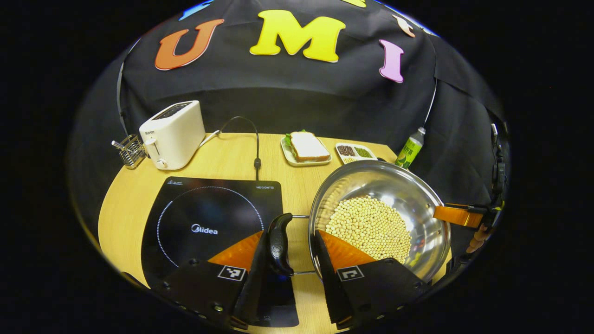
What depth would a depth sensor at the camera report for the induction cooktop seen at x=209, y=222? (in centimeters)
~19.5 centimetres.

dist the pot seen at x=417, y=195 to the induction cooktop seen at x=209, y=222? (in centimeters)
~37.5 centimetres.

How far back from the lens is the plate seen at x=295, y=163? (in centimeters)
~39.9 centimetres.

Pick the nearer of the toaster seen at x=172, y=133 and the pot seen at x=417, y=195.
The pot.

